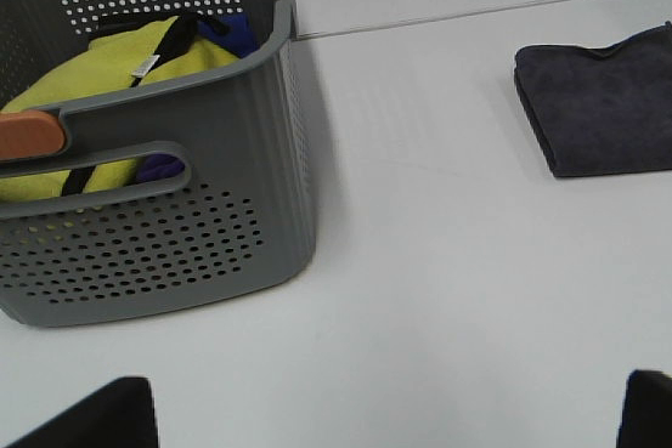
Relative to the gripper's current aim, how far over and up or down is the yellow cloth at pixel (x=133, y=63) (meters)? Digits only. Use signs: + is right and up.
[-0.190, +0.047]

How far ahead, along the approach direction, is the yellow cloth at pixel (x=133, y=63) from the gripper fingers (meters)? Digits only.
0.391

